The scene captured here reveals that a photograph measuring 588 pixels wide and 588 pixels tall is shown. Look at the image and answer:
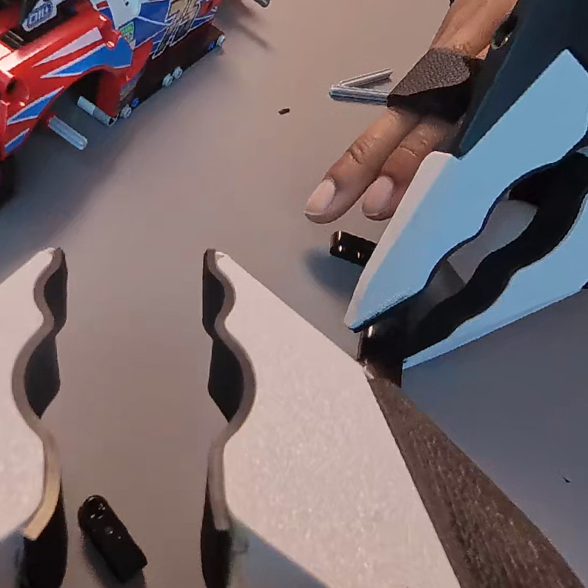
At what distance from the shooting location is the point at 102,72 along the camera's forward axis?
0.22 metres

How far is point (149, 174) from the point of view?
0.23 meters

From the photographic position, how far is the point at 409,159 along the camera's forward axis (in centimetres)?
23.3

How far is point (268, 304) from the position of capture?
0.377 feet

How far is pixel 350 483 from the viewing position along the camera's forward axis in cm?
8.1

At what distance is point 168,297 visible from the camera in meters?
0.21
